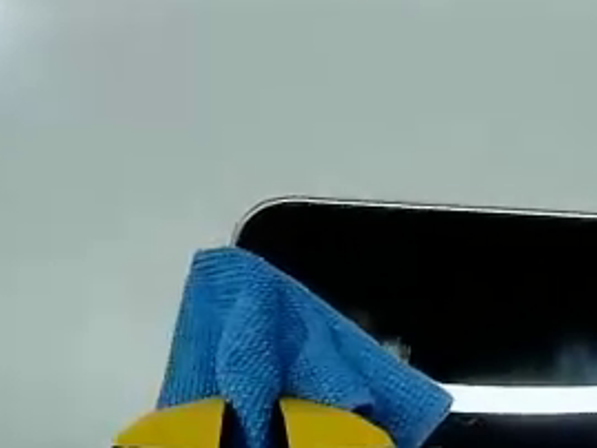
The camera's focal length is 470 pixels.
Q1. The surface at (549, 214) — depth? I need it in inches. No need to be exact.
A1. ~6 in

Q2. The surface at (378, 94) — depth? I need it in inches. No need to be exact.
A2. ~8 in

Q3. The surface at (81, 256) — depth? I need it in inches. No need to be exact.
A3. ~7 in

Q4. The surface at (584, 185) — depth? I need it in inches. No need to be exact.
A4. ~6 in

Q5. The surface at (593, 32) — depth? I need it in inches. No need to be exact.
A5. ~8 in

